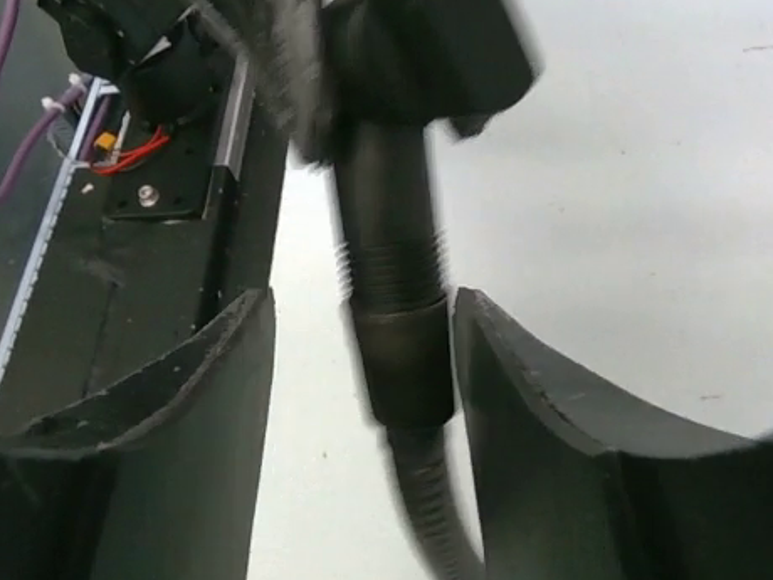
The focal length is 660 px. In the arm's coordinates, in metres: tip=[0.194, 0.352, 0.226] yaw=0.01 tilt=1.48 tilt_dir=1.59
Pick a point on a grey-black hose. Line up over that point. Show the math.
Grey-black hose: at (434, 537)
Where the gripper would land: (365, 302)
Offset right in the picture ≈ 0.012 m
Offset up in the picture ≈ -0.046 m
Picture right, in the arm's axes = (cos(yaw), sin(yaw)) = (cos(0.01), sin(0.01)) = (1.000, 0.010)
Picture up, in the arm's axes = (-sin(yaw), cos(yaw)) = (-0.010, 1.000)
Move = offset right × picture right + offset up × picture up = 0.012 × (1.000, 0.010) + (-0.046) × (-0.010, 1.000) = (0.012, -0.046) m
Goal = tip + move = (0.194, 0.352) + (0.012, -0.046) = (0.206, 0.306) m
Length of the move = √(0.012² + (-0.046)²) = 0.048 m
Already lined up (within 0.02 m)? 0.048 ≥ 0.02, so no
